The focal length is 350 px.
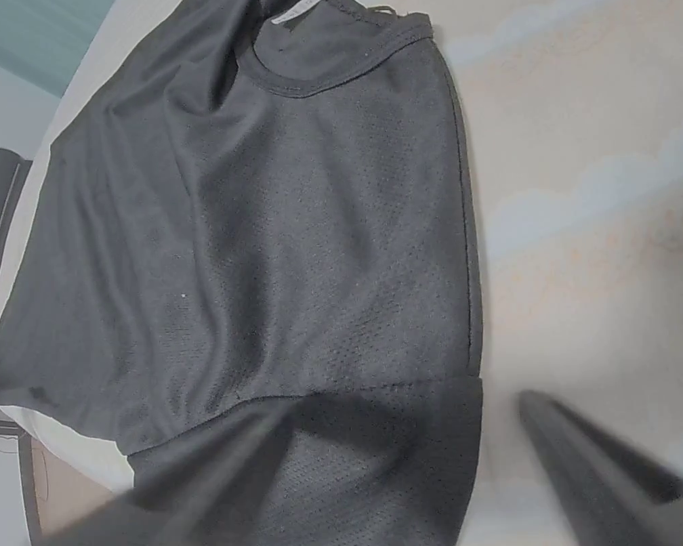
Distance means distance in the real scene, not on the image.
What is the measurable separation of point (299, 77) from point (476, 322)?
0.142m

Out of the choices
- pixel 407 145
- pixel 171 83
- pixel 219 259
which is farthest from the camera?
pixel 171 83

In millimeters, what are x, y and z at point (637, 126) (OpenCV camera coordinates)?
(85, -41, 73)

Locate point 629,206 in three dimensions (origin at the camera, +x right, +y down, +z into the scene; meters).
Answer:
(0.077, -0.016, 0.074)

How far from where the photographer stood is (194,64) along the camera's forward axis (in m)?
0.268

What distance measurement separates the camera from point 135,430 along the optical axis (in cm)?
23.5

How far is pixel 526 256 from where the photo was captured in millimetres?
89

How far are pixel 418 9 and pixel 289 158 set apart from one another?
99mm

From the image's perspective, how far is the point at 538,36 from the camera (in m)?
0.095

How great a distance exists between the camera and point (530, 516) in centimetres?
7.7

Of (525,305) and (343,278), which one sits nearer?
(525,305)

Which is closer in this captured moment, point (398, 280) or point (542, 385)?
point (542, 385)

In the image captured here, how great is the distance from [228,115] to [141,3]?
2.018 feet

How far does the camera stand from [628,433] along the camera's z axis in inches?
2.61

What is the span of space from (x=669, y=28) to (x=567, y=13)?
3.8 cm

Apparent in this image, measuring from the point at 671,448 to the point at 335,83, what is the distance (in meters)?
0.176

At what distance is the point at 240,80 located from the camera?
0.197m

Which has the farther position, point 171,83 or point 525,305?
point 171,83

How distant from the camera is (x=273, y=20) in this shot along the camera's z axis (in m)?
0.189

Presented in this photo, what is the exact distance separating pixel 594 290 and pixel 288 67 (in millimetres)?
173

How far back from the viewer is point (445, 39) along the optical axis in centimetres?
11.7

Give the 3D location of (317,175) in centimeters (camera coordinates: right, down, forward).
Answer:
(-1.2, -4.8, 16.9)

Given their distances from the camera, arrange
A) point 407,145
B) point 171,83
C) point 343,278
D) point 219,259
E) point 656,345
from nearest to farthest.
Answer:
point 656,345
point 407,145
point 343,278
point 219,259
point 171,83
